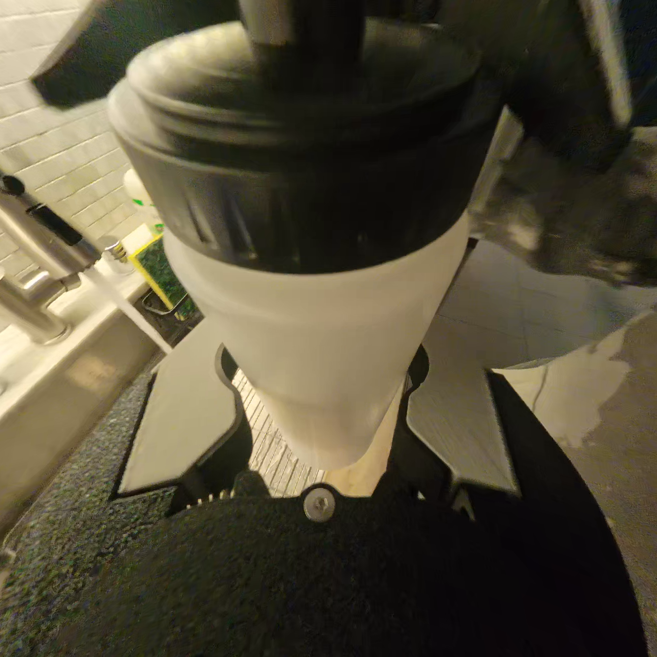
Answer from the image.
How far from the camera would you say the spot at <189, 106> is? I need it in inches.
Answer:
1.4 inches
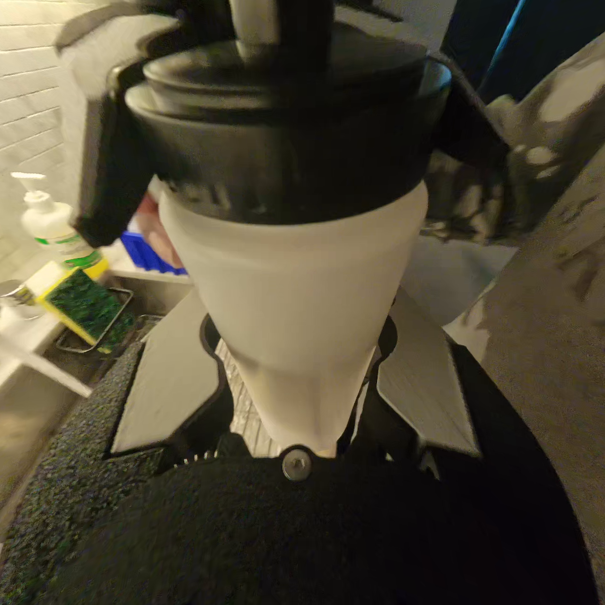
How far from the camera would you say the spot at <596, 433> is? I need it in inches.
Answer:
5.1 inches
